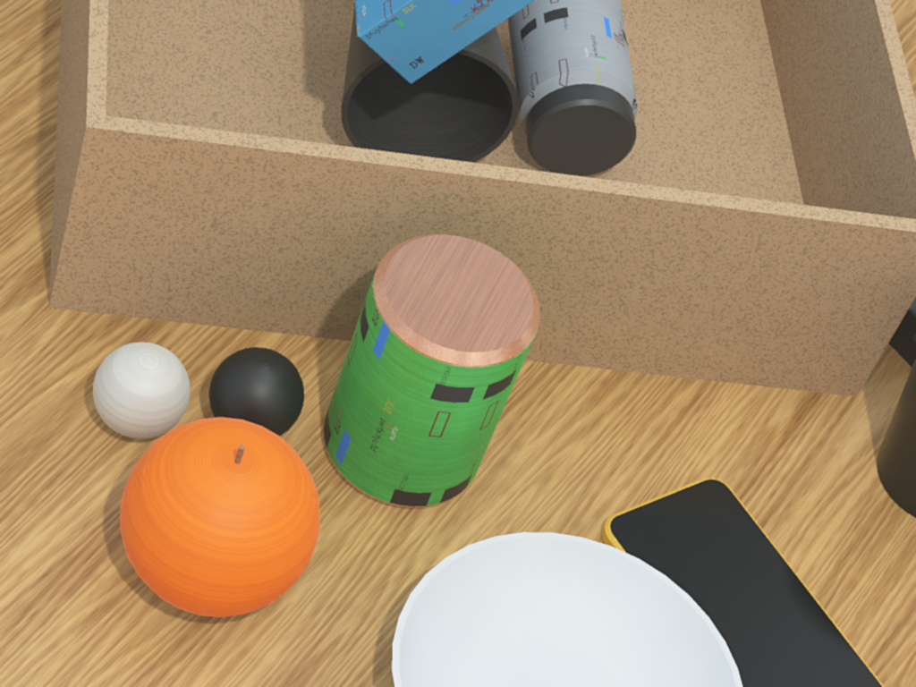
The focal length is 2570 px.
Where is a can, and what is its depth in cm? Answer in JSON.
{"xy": [429, 369], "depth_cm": 108.4}
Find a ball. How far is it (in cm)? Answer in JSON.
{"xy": [258, 389], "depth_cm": 113.1}
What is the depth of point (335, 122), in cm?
130.3
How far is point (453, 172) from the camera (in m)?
1.132
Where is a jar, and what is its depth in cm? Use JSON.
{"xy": [574, 84], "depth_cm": 128.3}
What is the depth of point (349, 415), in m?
1.134
